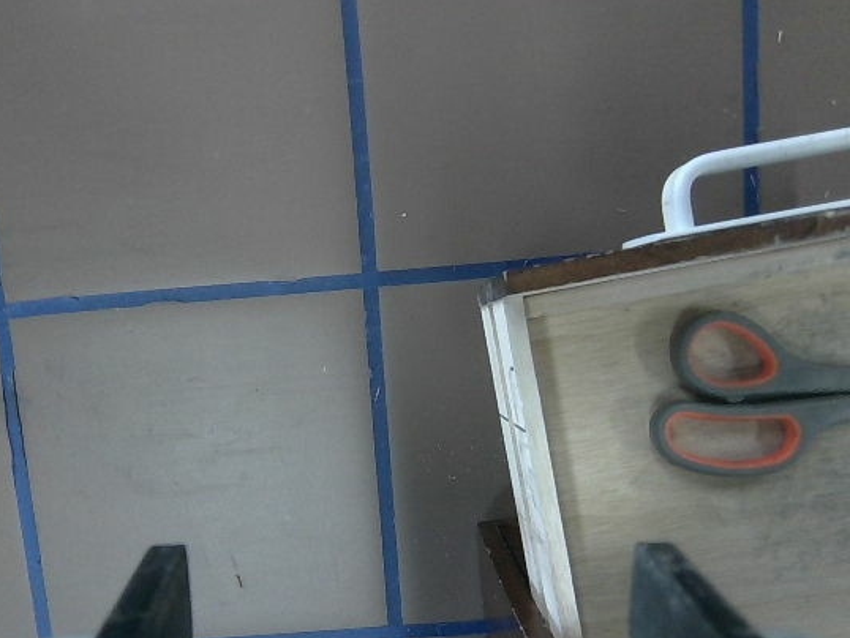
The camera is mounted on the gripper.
the scissors camera depth: 35.1 centimetres
wrist image vertical delta from the gripper axis to the white handle located at x=676, y=201: 7.7 centimetres up
remaining stroke from fingertips to the white handle located at x=676, y=201: 17.6 centimetres
L/R of the scissors w.r.t. gripper: Right
